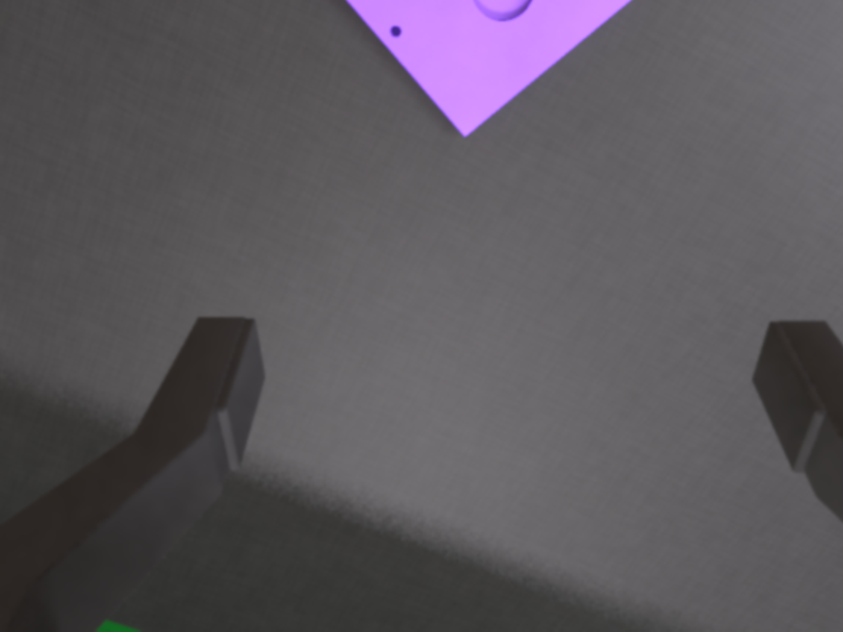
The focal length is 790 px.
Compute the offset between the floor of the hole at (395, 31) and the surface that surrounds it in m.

0.006

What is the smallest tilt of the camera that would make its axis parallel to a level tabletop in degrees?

62

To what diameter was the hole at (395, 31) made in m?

0.006

